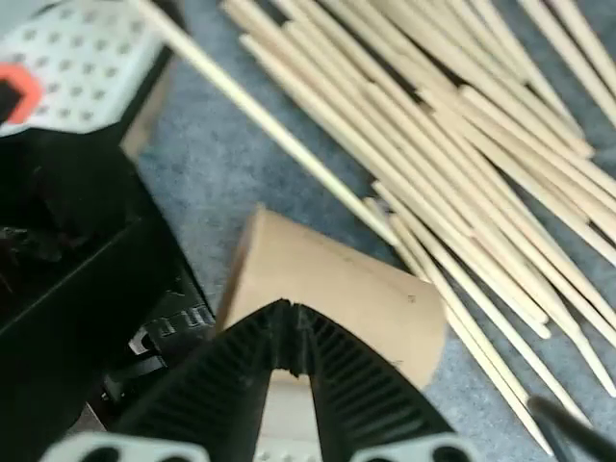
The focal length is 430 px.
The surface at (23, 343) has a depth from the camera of 12.7 cm.
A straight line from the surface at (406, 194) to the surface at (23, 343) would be 15.0 cm long.
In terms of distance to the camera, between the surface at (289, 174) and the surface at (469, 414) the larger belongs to the surface at (469, 414).
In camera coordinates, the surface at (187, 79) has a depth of 18.6 cm.
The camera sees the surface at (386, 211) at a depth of 20.2 cm.
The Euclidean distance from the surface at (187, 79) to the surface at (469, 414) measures 22.7 cm.
